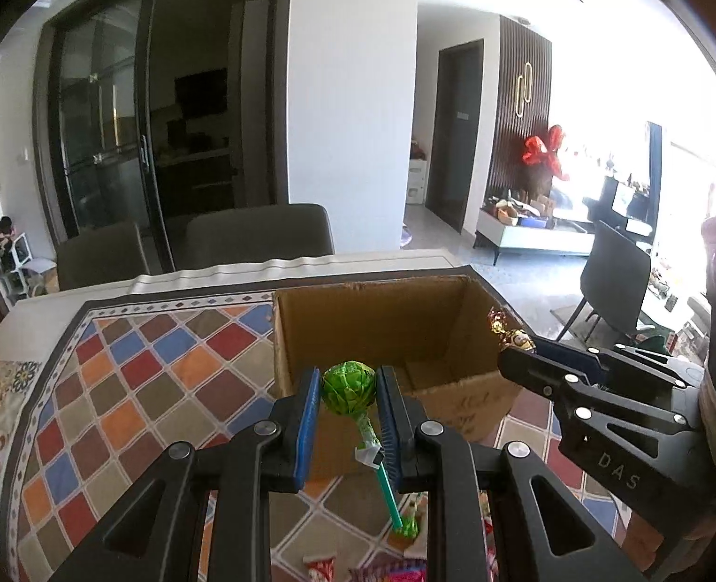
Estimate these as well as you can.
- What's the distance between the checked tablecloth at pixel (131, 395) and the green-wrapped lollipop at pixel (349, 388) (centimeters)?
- 40.1 centimeters.
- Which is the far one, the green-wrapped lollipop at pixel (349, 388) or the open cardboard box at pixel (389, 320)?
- The open cardboard box.
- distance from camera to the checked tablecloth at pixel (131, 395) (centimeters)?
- 30.7 centimeters.
